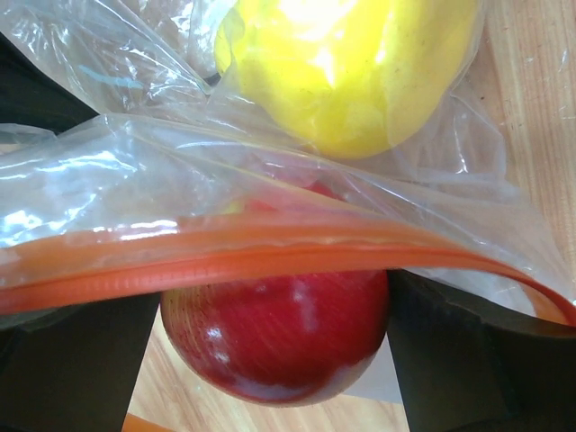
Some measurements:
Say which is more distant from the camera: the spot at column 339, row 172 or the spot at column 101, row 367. It would be the spot at column 339, row 172.
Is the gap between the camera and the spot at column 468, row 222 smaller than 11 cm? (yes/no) no
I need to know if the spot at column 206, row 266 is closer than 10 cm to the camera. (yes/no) yes
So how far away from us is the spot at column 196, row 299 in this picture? The depth is 10.3 cm.
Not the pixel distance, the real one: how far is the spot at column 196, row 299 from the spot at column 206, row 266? Roughly 2.2 cm in a straight line.
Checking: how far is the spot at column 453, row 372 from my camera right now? Roughly 8.4 cm from the viewpoint.
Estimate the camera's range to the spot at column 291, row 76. About 10.8 cm.
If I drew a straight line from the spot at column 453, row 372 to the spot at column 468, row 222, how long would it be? About 9.3 cm.
